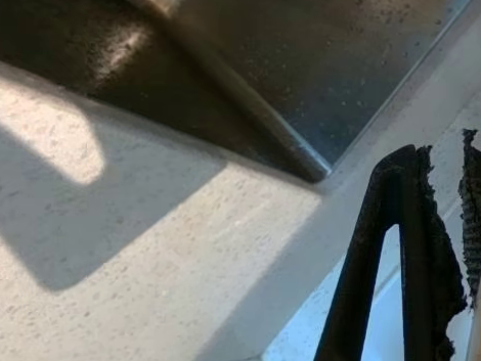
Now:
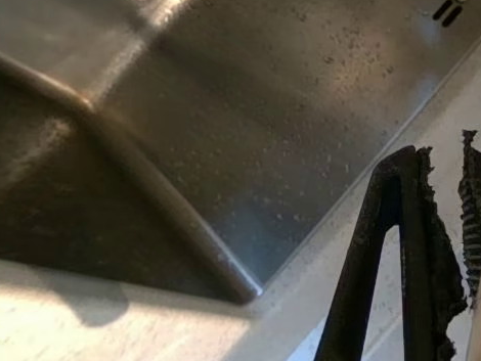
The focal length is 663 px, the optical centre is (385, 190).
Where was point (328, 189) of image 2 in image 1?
[387, 77]
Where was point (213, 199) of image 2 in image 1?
[282, 92]
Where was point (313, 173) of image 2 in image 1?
[373, 63]
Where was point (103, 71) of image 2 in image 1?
out of view
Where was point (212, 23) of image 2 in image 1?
out of view
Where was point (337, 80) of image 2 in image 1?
out of view
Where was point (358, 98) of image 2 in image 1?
out of view
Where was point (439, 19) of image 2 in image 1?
out of view
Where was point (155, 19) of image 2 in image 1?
out of view
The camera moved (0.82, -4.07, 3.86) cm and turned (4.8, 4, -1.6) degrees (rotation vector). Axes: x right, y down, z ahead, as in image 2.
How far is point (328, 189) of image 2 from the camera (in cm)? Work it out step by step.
Same point in image 1: (387, 77)
Lens distortion: small
Corrected for the turn = (387, 77) rotated by (-4.8, -4, 1.6) degrees = (343, 133)
Shift in y = 133 - 189 = -56 px
Pixels from centre = 133 - 190 = -57 px
Depth = (focal length × move down - pixels from centre × move ahead) / shift = (663 × (-4.07) - (-57) × 3.86) / (-56) = (-2698.41 - (-220.02)) / (-56) = -2478.39 / (-56) = 44.3 cm
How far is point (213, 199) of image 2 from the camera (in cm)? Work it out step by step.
Same point in image 1: (282, 92)
Lens distortion: small
Corrected for the turn = (282, 92) rotated by (-4.8, -4, 1.6) degrees = (237, 144)
Shift in y = 144 - 199 = -55 px
Pixels from centre = 144 - 190 = -46 px
Depth = (focal length × move down - pixels from centre × move ahead) / shift = (663 × (-4.07) - (-46) × 3.86) / (-55) = (-2698.41 - (-177.56)) / (-55) = -2520.85 / (-55) = 45.8 cm
